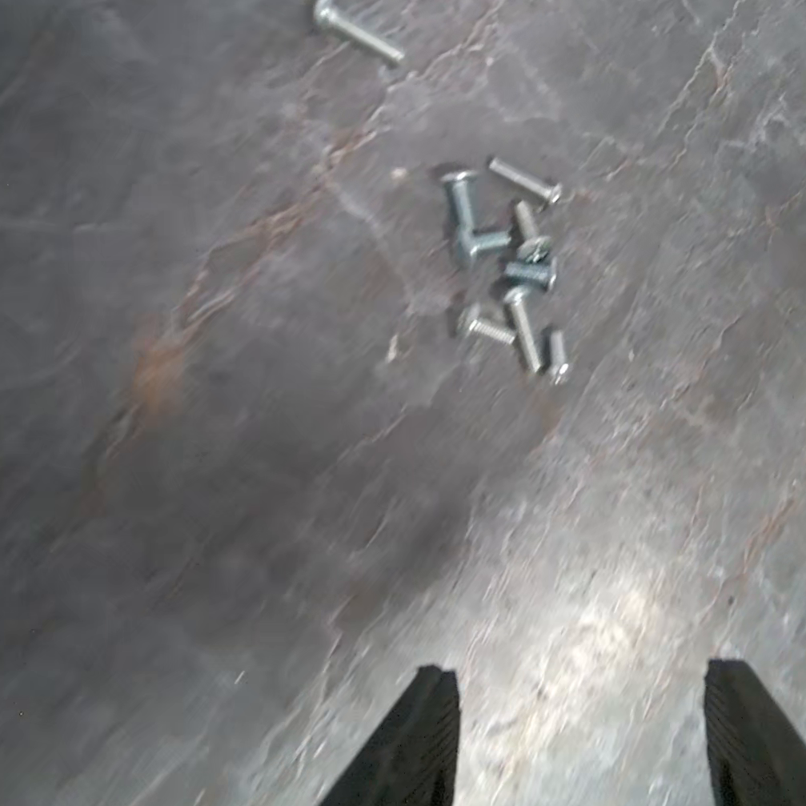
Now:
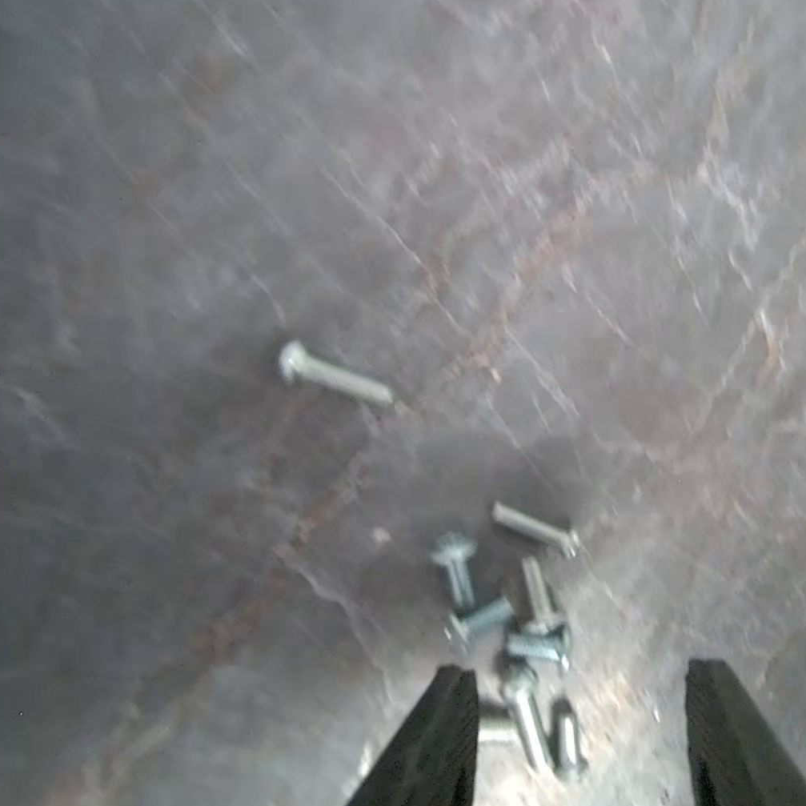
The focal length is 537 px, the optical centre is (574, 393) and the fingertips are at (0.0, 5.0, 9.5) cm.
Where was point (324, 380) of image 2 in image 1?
[351, 33]
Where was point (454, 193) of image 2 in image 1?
out of view
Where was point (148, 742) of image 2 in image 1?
[216, 302]
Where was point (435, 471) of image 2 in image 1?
[442, 128]
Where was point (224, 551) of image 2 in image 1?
[272, 162]
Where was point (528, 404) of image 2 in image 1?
[517, 89]
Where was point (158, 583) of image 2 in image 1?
[220, 179]
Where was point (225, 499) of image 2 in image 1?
[272, 123]
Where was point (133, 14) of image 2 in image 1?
out of view
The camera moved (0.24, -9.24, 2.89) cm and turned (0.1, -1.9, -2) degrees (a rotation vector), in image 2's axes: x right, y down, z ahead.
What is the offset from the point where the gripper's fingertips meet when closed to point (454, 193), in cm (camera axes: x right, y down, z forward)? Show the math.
Match in image 1: out of view, so can't triangulate
Depth by eye ≈ 13.8 cm
Right of the camera ≈ -3.1 cm
Down from the camera ≈ -4.8 cm
Offset = (right, down, depth) − fingertips = (-3.1, -4.8, 13.8) − (0.0, 5.0, 9.5) = (-3.1, -9.8, 4.3) cm
Between the fingers? no
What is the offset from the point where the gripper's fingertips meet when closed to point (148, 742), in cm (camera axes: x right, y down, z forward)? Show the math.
Match in image 1: (216, 302)
Lens distortion: small
Without the rotation = (216, 302) rotated by (-0.1, 1.9, 2) degrees = (245, 293)
Disparity in y = 293 − 742 = -449 px
Pixels from centre = 293 − 393 = -100 px
Depth = (focal length × move down − pixels from centre × move ahead) ÷ disparity = (537 × (-9.24) − (-100) × 2.89) ÷ (-449) = (-4961.88 − (-289)) ÷ (-449) = -4672.88 ÷ (-449) = 10.4 cm
Right of the camera ≈ -8.3 cm
Down from the camera ≈ 6.3 cm
Offset = (right, down, depth) − fingertips = (-8.3, 6.3, 10.4) − (0.0, 5.0, 9.5) = (-8.3, 1.3, 0.9) cm
Between the fingers? no
